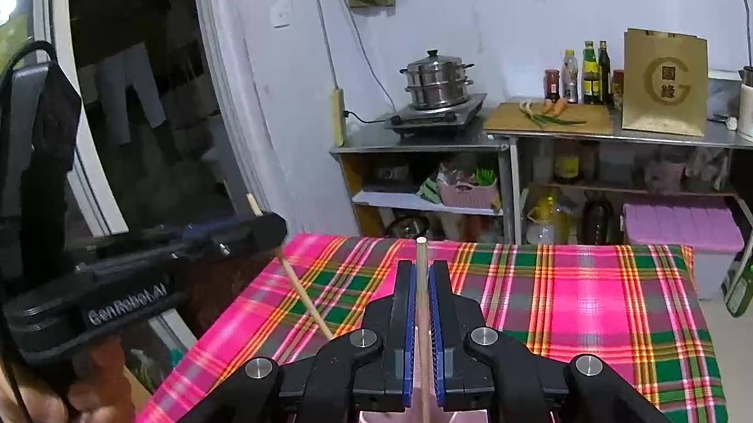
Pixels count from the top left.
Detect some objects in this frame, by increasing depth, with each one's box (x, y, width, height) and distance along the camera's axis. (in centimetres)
brown paper bag: [622, 29, 86, 107], 75.7 cm
wooden cutting board: [484, 102, 128, 33], 116.0 cm
green glass bottle: [582, 40, 18, 64], 120.6 cm
metal steamer pot: [400, 50, 74, 61], 123.9 cm
gas stove: [388, 93, 98, 41], 124.4 cm
pink plastic basket: [438, 181, 61, 28], 125.3 cm

